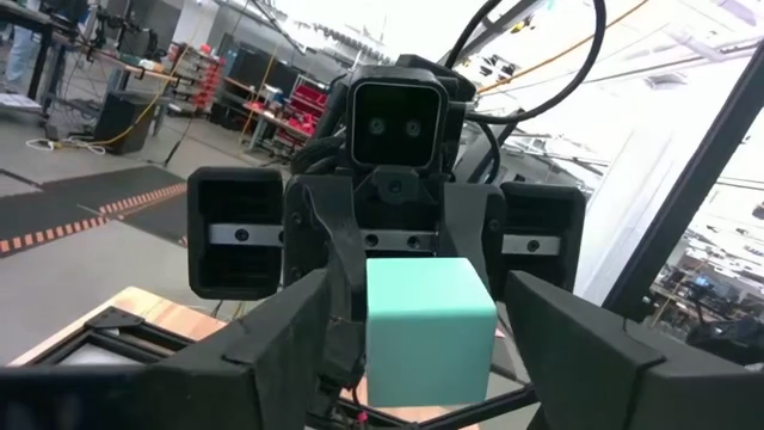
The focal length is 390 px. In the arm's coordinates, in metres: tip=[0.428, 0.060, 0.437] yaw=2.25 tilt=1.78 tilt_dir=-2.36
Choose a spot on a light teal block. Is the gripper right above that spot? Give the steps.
Light teal block: pixel (431, 324)
Where the gripper would land: (421, 285)
Offset right in the image ≈ 0.001 m
Offset up in the image ≈ -0.024 m
Image right, in the arm's axes = (cos(yaw), sin(yaw)) = (cos(2.25), sin(2.25)) = (-0.628, 0.778)
Image up, in the arm's axes = (-sin(yaw), cos(yaw)) = (-0.778, -0.628)
Move = offset right · image right + offset up · image up = 0.001 · (-0.628, 0.778) + (-0.024) · (-0.778, -0.628) = (0.018, 0.016) m
New position = tip + move = (0.428, 0.060) + (0.018, 0.016) = (0.446, 0.076) m
Length of the move = √(0.018² + 0.016²) = 0.024 m
Lined up (within 0.02 m)? 0.024 ≥ 0.02, so no
